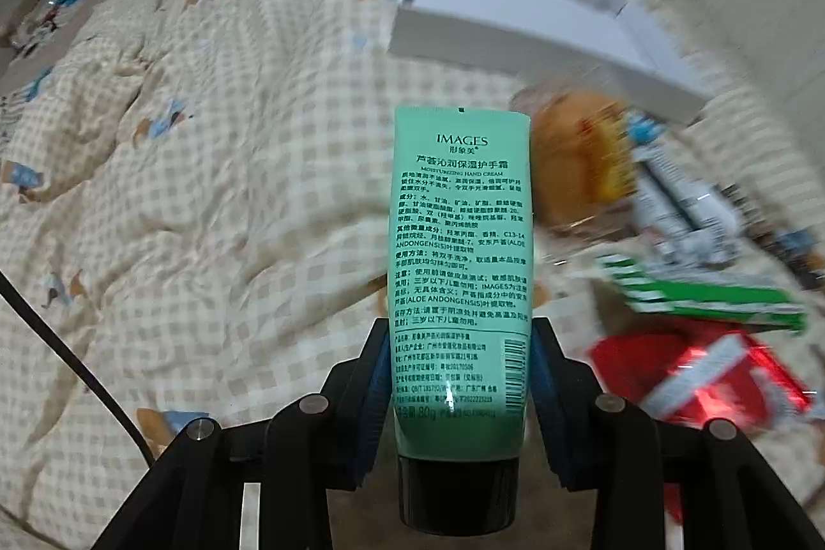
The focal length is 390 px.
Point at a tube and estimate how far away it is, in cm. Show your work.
Location: (461, 236)
Edges: (389, 320), (530, 322)
Apparent span = sqrt((530 - 389)^2 + (322 - 320)^2) = 141 px
True span: about 3.9 cm
Depth = focal length * true span / apparent span = 390 * 3.9 / 141 = 10.8 cm
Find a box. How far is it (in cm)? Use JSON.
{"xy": [478, 2], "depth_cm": 30.3}
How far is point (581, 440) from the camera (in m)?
0.069
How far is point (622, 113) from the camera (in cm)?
16.4
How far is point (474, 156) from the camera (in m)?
0.116
